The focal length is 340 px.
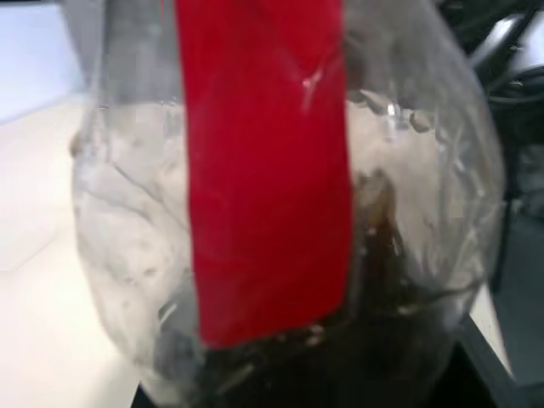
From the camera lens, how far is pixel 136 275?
163 mm

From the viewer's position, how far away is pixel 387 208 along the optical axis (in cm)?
11.0

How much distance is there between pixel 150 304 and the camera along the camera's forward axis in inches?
5.40

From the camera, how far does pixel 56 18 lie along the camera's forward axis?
2.602ft

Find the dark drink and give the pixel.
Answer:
(357, 340)

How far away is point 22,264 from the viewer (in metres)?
0.312
